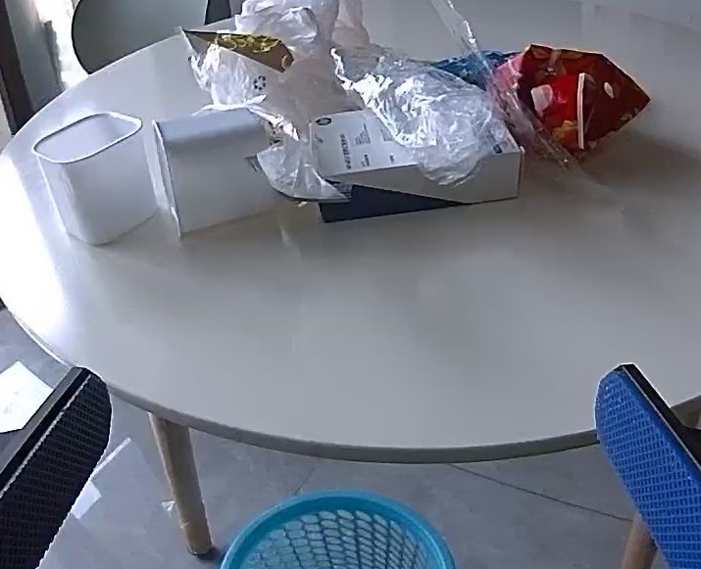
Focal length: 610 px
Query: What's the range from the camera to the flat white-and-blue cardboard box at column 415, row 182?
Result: 321 millimeters
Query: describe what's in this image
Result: A pale round table holds two white containers, a box, clear plastic packaging and a red wrapper, with a turquoise mesh basket on the floor below and a gripper finger at each side of the frame.
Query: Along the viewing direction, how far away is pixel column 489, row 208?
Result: 333 millimeters
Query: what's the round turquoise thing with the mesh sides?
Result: It's a plastic basket, probably used as a waste bin.
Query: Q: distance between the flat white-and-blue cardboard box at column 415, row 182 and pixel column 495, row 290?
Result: 79 millimeters
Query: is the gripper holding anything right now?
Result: No, its fingers are wide apart with nothing between them.
